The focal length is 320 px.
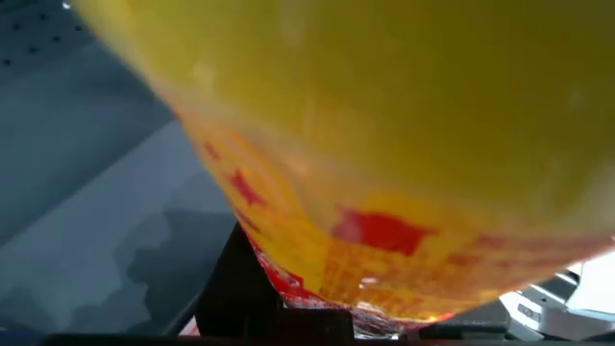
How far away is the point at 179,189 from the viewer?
0.260 meters

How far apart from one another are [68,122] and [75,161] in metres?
0.045

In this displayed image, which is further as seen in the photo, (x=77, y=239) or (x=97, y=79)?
(x=97, y=79)

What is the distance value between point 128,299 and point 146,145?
0.131 meters

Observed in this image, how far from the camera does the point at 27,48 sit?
0.949 ft

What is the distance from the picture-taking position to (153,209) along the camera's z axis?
24.7 centimetres

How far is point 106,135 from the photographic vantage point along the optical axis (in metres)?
0.276

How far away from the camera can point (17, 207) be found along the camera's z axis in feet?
0.753

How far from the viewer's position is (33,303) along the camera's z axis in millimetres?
198

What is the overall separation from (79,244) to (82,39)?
231 mm

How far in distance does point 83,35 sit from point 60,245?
9.14 inches

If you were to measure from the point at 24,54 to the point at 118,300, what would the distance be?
0.254m

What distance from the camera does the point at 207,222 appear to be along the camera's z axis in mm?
249

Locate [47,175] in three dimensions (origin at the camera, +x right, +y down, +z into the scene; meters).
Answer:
(-0.206, -0.001, 0.247)

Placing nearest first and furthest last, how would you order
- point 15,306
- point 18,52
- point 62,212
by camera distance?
point 15,306
point 62,212
point 18,52

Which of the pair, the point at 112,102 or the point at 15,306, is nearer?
the point at 15,306

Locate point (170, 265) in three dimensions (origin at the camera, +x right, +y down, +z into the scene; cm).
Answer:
(-9.9, 6.4, 22.6)

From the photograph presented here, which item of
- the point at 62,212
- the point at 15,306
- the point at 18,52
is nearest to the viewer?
the point at 15,306

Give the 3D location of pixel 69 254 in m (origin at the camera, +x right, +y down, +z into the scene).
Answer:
(-0.167, 0.054, 0.218)

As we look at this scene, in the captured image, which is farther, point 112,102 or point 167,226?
point 112,102

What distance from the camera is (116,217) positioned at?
0.238m

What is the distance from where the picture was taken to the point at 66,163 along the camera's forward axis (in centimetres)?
25.6

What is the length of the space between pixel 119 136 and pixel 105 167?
3.3 centimetres
